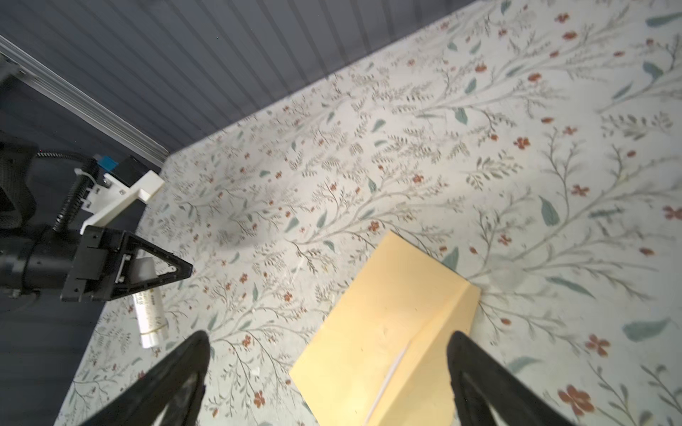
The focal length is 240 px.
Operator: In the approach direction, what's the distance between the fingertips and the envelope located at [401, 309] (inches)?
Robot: around 5.4 inches
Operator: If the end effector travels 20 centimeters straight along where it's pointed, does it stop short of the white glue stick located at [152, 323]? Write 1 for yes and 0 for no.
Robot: 0
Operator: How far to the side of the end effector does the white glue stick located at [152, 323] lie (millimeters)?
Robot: left: 198 millimeters
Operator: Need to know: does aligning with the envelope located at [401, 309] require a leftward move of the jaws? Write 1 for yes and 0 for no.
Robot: 0
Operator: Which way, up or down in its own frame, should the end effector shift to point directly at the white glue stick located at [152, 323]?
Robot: down
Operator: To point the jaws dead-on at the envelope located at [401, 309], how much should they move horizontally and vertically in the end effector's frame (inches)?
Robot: right: 3.4 inches; down: 5.4 inches
